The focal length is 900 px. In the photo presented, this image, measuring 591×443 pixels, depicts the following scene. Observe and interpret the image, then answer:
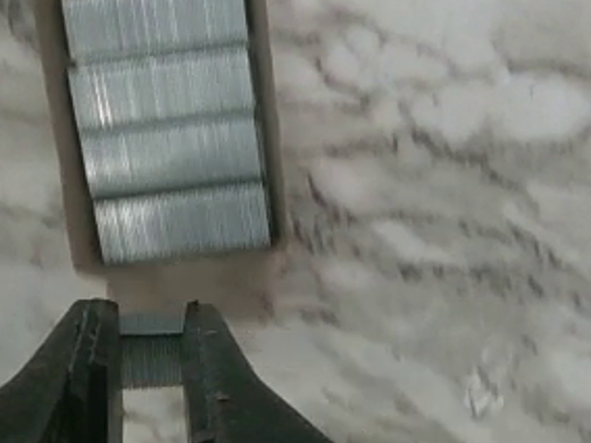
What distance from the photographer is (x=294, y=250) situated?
0.189m

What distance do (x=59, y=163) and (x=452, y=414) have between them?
0.100 metres

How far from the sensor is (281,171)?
183 mm

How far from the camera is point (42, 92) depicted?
0.579 ft

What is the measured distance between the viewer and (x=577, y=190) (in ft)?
0.614

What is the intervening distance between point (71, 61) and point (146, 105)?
0.057 ft

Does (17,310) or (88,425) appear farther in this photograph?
(17,310)

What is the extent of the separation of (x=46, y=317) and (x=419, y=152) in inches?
3.38

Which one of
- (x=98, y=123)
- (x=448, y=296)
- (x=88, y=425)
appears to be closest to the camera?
(x=88, y=425)

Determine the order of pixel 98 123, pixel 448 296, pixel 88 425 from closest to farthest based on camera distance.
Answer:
1. pixel 88 425
2. pixel 98 123
3. pixel 448 296

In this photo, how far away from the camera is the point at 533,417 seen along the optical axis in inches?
7.98

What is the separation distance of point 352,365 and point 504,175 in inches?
2.00

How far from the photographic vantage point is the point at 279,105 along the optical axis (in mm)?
179

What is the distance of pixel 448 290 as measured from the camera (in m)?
0.193

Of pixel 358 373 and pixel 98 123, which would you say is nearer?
pixel 98 123

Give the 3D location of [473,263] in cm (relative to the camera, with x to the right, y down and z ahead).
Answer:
(3.6, 0.8, 19.1)

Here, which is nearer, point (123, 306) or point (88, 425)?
point (88, 425)

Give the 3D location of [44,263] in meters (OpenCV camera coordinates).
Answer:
(-0.054, 0.009, 0.188)

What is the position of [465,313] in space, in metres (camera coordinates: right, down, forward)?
(0.035, 0.019, 0.194)

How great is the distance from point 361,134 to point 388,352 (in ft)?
0.158

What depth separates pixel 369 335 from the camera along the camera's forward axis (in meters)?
0.195

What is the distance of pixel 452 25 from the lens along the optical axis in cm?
17.6
